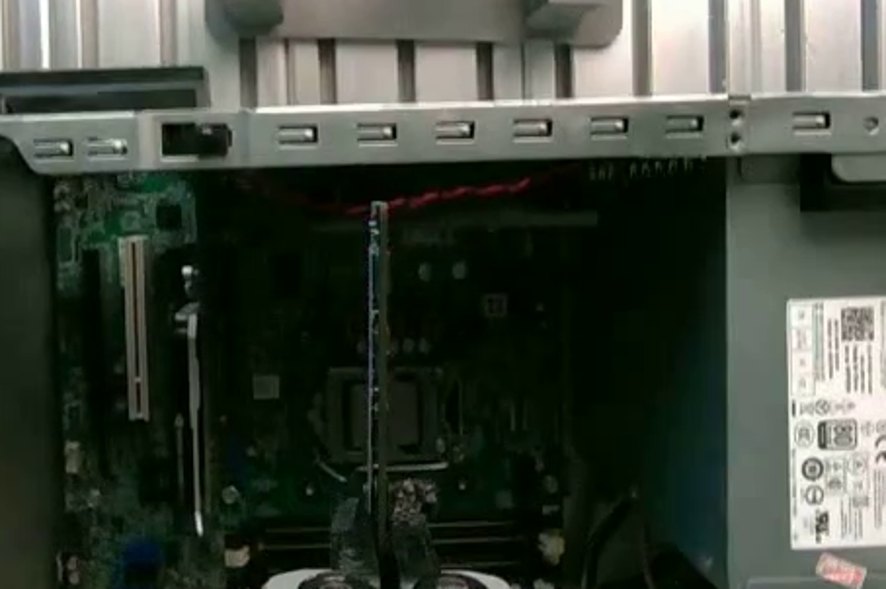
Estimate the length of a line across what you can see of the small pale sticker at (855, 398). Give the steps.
True size ≈ 7.8 cm
Opposite edges: (854, 299), (858, 547)
Size in the image = √((858 - 854)² + (547 - 299)²) = 248 px
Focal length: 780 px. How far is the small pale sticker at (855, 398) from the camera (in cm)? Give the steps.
Depth = focal length · true size / size in the image = 780 · 7.8 / 248 = 24.5 cm
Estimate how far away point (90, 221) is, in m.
0.374
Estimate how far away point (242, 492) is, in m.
0.380
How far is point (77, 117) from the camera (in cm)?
21.7
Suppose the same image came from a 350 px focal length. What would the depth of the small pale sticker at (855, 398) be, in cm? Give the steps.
Depth = focal length · true size / size in the image = 350 · 7.8 / 248 = 11.0 cm
